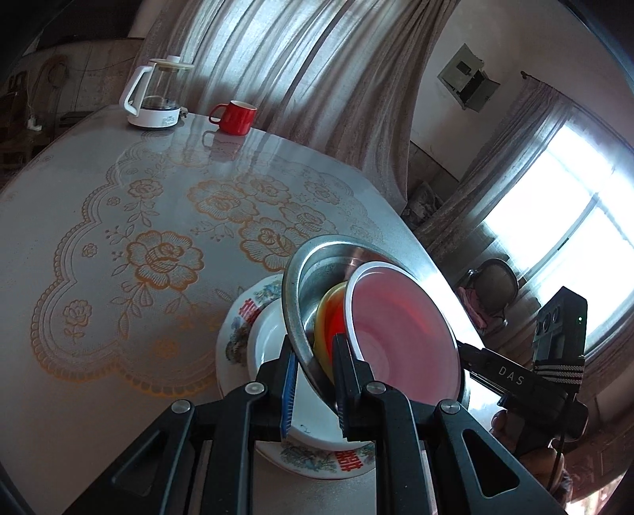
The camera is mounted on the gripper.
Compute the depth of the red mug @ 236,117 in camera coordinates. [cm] About 50.7 cm from the camera.
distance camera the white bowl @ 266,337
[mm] Depth: 182 mm.
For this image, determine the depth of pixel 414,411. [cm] Depth: 6.9 cm.
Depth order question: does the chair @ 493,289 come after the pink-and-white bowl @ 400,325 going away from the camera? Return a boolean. true
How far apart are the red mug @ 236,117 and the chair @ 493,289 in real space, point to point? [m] I'd say 2.277 m.
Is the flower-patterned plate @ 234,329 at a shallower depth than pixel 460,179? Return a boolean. true
